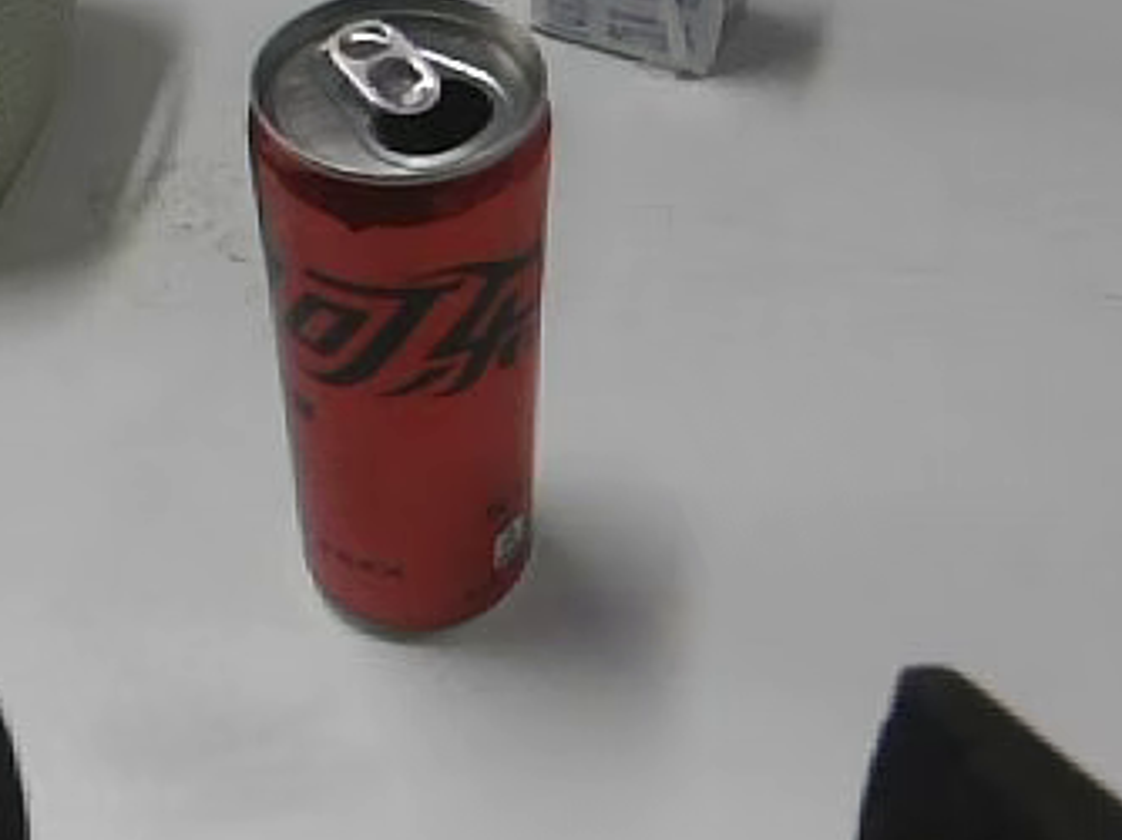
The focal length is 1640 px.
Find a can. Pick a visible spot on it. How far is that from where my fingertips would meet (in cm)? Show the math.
Where the fingertips would meet: at (451, 815), depth ≈ 12.1 cm
Can: at (398, 102), depth ≈ 28.7 cm
Forward = object depth - fingertip depth = 28.7 - 12.1 = 16.6 cm
Right of the fingertips ≈ -1.1 cm
Down from the fingertips ≈ -8.9 cm
Straight-line distance = √(forward² + right² + down²) = √(16.6² + (-1.1)² + (-8.9)²) = 18.9 cm
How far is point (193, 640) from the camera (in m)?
0.382
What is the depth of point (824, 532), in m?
0.398
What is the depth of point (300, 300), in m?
0.302
